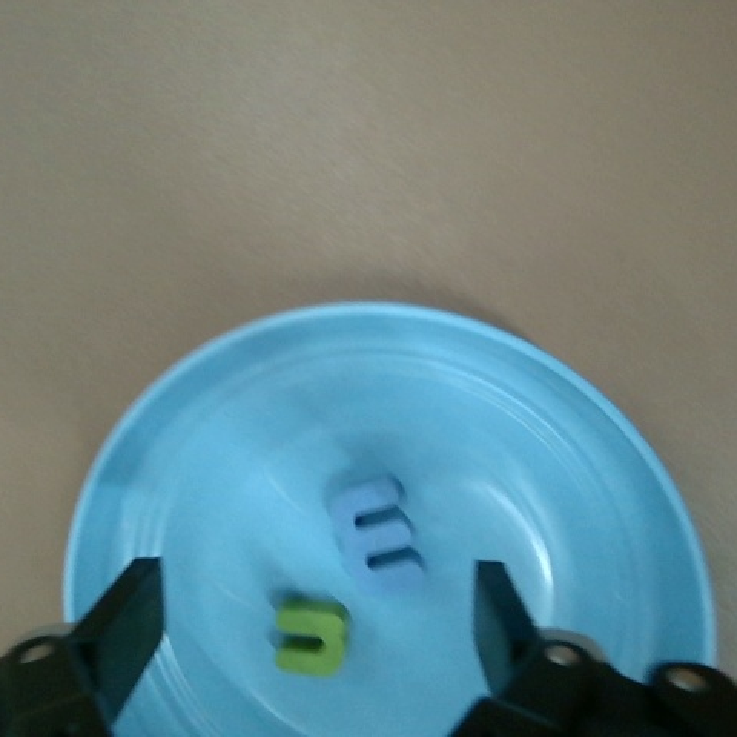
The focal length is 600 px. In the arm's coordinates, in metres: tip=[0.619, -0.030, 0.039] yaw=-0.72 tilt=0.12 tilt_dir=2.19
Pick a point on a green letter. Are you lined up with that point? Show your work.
Green letter: at (312, 633)
Spot straight below the gripper: (336, 553)
Gap right in the picture ≈ -0.008 m
Gap up in the picture ≈ -0.027 m
Picture right, in the arm's axes = (cos(yaw), sin(yaw)) = (cos(-0.72), sin(-0.72)) = (0.752, -0.659)
Picture up, in the arm's axes = (-sin(yaw), cos(yaw)) = (0.659, 0.752)
Move = gap right × picture right + gap up × picture up = -0.008 × (0.752, -0.659) + (-0.027) × (0.659, 0.752) = (-0.024, -0.015) m
New position = tip + move = (0.619, -0.030) + (-0.024, -0.015) = (0.595, -0.045) m
Distance to move = √((-0.024)² + (-0.015)²) = 0.028 m
Lined up (within 0.02 m)? 0.028 ≥ 0.02, so no
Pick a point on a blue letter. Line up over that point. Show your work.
Blue letter: at (373, 532)
Spot straight below the gripper: (336, 553)
Gap right in the picture ≈ 0.013 m
Gap up in the picture ≈ 0.009 m
Picture right, in the arm's axes = (cos(yaw), sin(yaw)) = (cos(-0.72), sin(-0.72)) = (0.752, -0.659)
Picture up, in the arm's axes = (-sin(yaw), cos(yaw)) = (0.659, 0.752)
Move = gap right × picture right + gap up × picture up = 0.013 × (0.752, -0.659) + 0.009 × (0.659, 0.752) = (0.016, -0.002) m
New position = tip + move = (0.619, -0.030) + (0.016, -0.002) = (0.635, -0.032) m
Distance to move = √(0.016² + (-0.002)²) = 0.016 m
Already lined up (within 0.02 m)? 0.016 < 0.02, so yes
